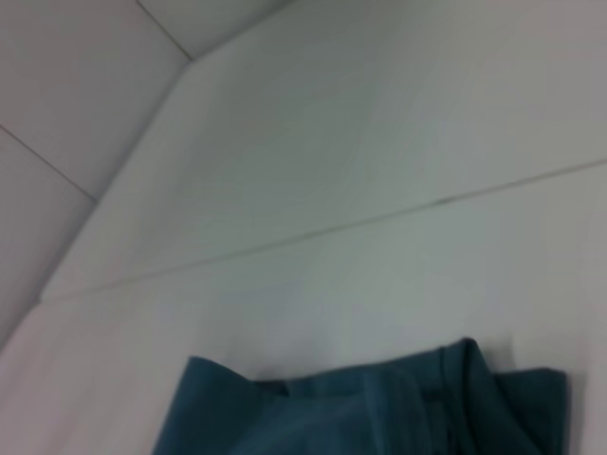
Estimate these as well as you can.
Operator: closest to cam between the spot at pixel 535,97 and the spot at pixel 75,375?
Robot: The nearer one is the spot at pixel 535,97.
Operator: Taking depth into account, what's the distance between the spot at pixel 75,375 and the spot at pixel 132,87 in m?
Robot: Best guess: 0.643 m.
Operator: Based on this photo, what's the distance between the spot at pixel 247,354 and the spot at pixel 487,281 in m?
Robot: Estimated: 0.206 m.
Operator: Tell me the distance between the camera and the spot at pixel 101,191. Give it in m.
Robot: That's 1.038 m.
